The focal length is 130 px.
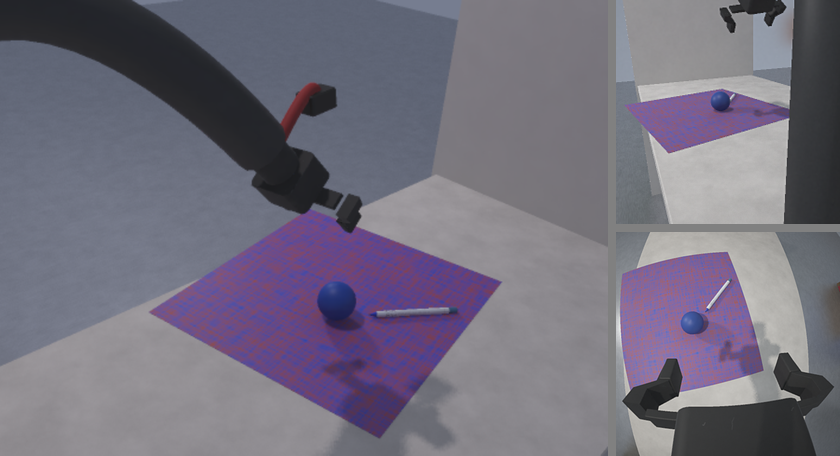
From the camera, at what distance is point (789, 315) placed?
1.335 feet

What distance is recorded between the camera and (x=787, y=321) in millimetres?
401

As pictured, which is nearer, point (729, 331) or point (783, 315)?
point (729, 331)

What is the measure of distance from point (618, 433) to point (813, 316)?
2.23 m

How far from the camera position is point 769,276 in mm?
411

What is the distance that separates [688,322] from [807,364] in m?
0.40

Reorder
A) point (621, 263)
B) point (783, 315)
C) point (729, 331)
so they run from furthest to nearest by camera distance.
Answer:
point (621, 263) → point (783, 315) → point (729, 331)

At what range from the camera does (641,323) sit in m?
0.31

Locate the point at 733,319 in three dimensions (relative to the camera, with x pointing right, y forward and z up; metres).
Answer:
(0.017, 0.361, 0.068)

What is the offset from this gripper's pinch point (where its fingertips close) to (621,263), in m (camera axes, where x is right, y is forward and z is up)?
(-1.056, 0.728, 0.856)

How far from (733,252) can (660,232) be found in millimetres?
319

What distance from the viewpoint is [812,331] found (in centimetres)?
117.4

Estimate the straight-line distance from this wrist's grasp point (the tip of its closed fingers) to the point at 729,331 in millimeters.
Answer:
247

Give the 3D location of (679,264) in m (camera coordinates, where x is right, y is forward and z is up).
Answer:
(-0.149, 0.348, 0.255)

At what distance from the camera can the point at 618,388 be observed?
2.441 feet

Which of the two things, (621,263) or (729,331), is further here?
(621,263)

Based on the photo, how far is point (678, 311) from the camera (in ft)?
1.09

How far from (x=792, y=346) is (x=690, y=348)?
1.032 ft

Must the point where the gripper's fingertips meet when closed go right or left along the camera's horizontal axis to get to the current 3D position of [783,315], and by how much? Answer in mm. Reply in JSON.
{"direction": "right", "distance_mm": 183}

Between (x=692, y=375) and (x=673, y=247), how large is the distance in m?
0.44

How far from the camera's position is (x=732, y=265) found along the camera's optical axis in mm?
384

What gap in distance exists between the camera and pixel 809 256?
138.7cm

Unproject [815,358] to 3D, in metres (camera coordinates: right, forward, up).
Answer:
(0.896, 1.144, -0.147)

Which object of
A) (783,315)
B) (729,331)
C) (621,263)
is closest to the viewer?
(729,331)

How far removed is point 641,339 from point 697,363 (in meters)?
0.17
